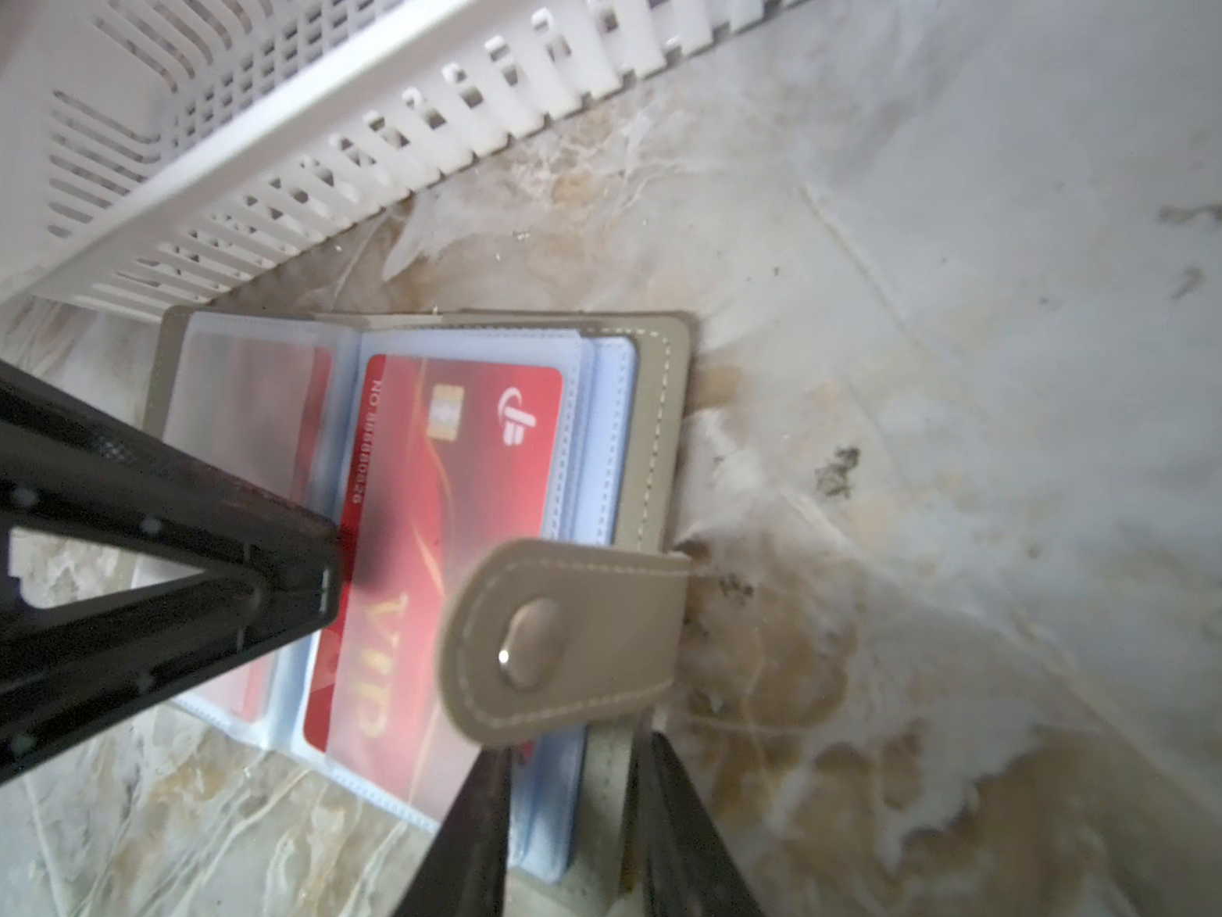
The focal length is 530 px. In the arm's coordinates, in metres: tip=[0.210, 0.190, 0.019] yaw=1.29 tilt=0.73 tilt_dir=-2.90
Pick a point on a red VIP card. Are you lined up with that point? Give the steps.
Red VIP card: pixel (454, 441)
Where the gripper would land if lowered straight down: (579, 766)
Error right in the picture ≈ -0.027 m
Error up in the picture ≈ 0.057 m
Picture right, in the arm's axes = (cos(yaw), sin(yaw)) = (cos(1.29), sin(1.29)) = (0.277, 0.961)
Picture up, in the arm's axes = (-sin(yaw), cos(yaw)) = (-0.961, 0.277)
Move = error right × picture right + error up × picture up = -0.027 × (0.277, 0.961) + 0.057 × (-0.961, 0.277) = (-0.062, -0.010) m
Target = tip + move = (0.210, 0.190) + (-0.062, -0.010) = (0.148, 0.180) m
Length of the move = √((-0.062)² + (-0.010)²) = 0.063 m
Lined up (within 0.02 m)? 0.063 ≥ 0.02, so no
